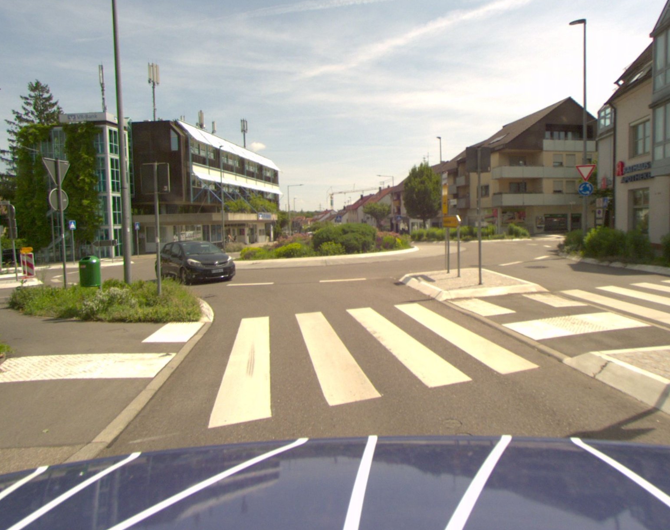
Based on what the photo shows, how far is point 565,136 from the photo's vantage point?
131 ft

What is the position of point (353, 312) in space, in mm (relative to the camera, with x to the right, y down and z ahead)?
(439, 981, 8423)

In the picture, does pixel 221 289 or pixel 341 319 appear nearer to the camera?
pixel 341 319

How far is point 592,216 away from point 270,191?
147ft

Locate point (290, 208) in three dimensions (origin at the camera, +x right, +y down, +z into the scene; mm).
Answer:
(-8126, -11064, 76785)

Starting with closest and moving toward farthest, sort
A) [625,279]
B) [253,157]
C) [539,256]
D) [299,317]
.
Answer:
1. [299,317]
2. [625,279]
3. [539,256]
4. [253,157]

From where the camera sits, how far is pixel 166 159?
41.8 m

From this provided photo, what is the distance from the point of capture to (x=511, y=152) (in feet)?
127

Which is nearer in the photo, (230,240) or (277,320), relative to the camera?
(277,320)

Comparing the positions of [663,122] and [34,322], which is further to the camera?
[663,122]

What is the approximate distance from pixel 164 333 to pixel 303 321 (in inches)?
96.9

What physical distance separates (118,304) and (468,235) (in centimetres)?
3298

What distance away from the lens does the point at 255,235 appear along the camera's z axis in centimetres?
5335

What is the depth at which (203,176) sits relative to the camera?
1723 inches

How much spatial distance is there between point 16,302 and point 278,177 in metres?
62.5

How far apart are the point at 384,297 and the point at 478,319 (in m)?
3.29

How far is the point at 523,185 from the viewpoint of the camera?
124ft

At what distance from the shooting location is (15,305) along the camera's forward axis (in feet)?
33.0

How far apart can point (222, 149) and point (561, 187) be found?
39.2 m

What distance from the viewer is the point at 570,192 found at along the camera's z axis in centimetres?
3854

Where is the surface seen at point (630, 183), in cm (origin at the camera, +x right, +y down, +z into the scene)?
(1467, -403, 1797)

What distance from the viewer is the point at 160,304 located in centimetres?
834

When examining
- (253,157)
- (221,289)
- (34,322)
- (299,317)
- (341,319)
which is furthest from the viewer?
(253,157)
